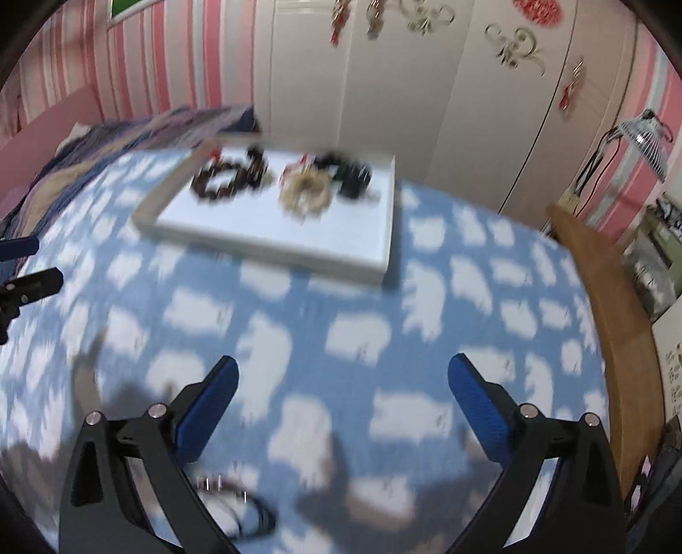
**Question:** From where this photo was taken, how far away is the spot at pixel (x=423, y=416)?
1) 0.198 m
2) 0.371 m
3) 0.106 m
**Answer:** 1

**Question:** At what distance from the camera does the spot at pixel (x=360, y=234) appear?
1) 0.316 m
2) 0.628 m
**Answer:** 1

**Question:** What's the range from the camera to the spot at pixel (x=382, y=398)?
1) 0.206 m
2) 0.104 m
**Answer:** 1

**Question:** Camera-to-spot at pixel (x=308, y=447) range?
1) 0.175 m
2) 0.281 m
**Answer:** 1

**Question:** How far does the camera sit from the spot at pixel (x=389, y=376)?
1) 0.058 m
2) 0.218 m
3) 0.112 m
**Answer:** 2

**Question:** Tell me which of the spot at pixel (x=137, y=138) and the spot at pixel (x=249, y=64) is more distant from the lens.
1) the spot at pixel (x=249, y=64)
2) the spot at pixel (x=137, y=138)
**Answer:** 1

